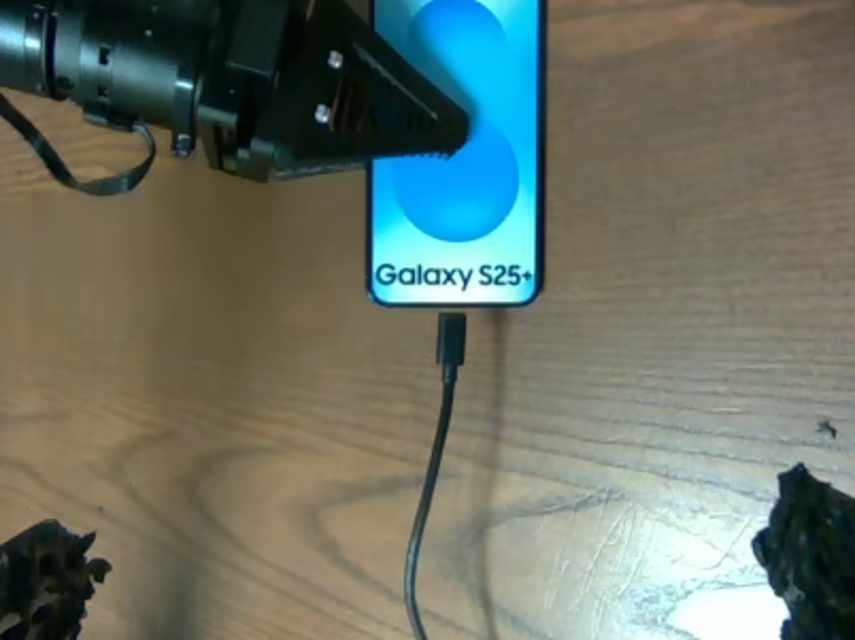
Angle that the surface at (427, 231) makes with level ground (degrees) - 35°
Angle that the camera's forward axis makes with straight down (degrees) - 35°
